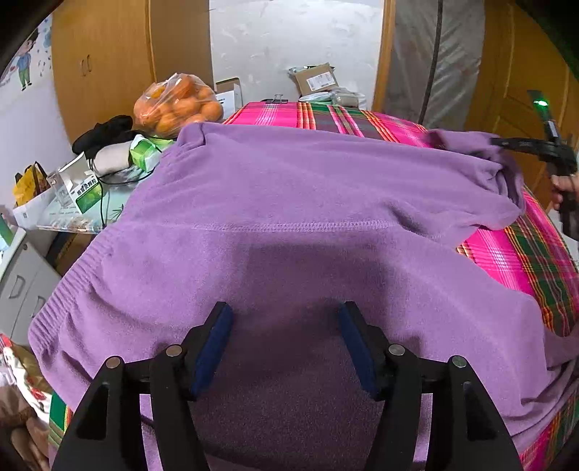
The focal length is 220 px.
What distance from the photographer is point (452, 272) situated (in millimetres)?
124

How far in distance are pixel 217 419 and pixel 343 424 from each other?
0.204 feet

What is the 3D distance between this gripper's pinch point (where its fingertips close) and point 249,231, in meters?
0.057

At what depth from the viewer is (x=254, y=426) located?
82mm

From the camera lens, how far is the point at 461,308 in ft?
0.367

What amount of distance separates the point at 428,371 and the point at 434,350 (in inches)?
1.93

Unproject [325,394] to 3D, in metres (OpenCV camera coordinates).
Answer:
(0.019, 0.072, 0.092)

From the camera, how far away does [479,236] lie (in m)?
0.174

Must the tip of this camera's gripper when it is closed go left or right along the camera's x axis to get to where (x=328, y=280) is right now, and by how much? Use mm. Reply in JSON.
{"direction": "right", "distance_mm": 23}

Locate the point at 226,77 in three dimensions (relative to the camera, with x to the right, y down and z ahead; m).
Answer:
(-0.373, -1.031, 1.014)

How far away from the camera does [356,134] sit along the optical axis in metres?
0.312

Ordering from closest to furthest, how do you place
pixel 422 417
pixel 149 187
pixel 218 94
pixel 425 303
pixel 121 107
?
pixel 422 417 < pixel 425 303 < pixel 149 187 < pixel 121 107 < pixel 218 94

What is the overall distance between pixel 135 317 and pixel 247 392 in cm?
8.1

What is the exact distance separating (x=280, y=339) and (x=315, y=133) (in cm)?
22.6

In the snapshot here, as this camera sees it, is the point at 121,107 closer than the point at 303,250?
No

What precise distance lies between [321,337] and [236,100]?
1.327 meters

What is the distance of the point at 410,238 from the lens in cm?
12.9

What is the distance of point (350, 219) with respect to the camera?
143 mm

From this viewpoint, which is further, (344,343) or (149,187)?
(149,187)

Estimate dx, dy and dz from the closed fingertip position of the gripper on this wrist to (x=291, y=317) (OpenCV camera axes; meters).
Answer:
(0.002, 0.002, -0.014)

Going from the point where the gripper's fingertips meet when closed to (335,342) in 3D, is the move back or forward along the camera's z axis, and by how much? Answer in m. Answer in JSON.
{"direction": "back", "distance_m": 0.022}

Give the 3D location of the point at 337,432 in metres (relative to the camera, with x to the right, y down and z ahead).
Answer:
(0.024, 0.089, 0.079)

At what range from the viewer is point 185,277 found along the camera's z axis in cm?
13.0

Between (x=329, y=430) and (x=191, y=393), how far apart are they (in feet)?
0.228

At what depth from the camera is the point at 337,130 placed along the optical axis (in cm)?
31.6

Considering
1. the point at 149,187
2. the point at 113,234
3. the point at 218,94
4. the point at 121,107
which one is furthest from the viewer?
the point at 218,94

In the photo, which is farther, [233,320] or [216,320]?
[233,320]
